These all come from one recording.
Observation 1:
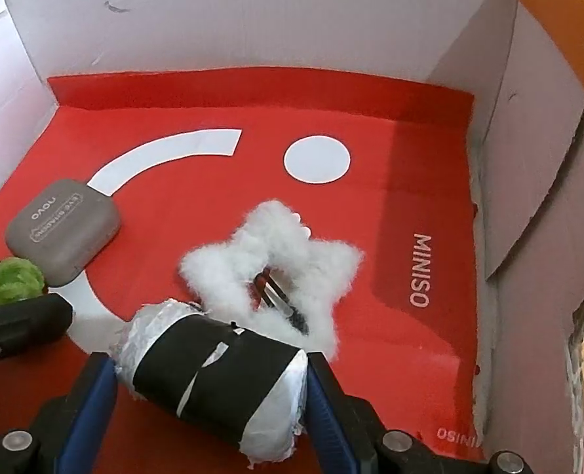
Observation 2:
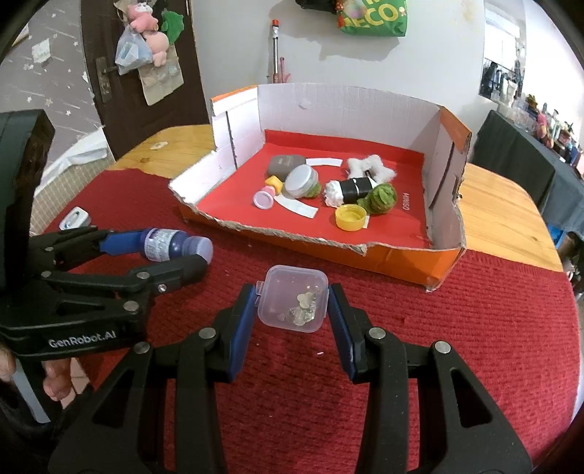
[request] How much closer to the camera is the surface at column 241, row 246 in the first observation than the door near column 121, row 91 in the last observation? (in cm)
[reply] 59.7 cm
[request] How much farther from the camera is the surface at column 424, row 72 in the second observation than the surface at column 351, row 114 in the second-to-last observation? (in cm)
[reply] 57.2 cm
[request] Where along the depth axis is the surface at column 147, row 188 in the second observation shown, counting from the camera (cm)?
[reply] 31.2 cm
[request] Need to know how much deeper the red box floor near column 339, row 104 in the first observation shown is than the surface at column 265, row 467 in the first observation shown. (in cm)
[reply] 9.5 cm
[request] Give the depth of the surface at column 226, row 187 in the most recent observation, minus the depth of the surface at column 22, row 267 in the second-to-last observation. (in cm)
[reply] 14.4 cm
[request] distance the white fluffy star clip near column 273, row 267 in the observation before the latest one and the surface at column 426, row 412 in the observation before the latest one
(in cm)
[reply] 7.6 cm
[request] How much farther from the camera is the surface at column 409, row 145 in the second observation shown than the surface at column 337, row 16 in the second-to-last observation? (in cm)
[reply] 9.8 cm
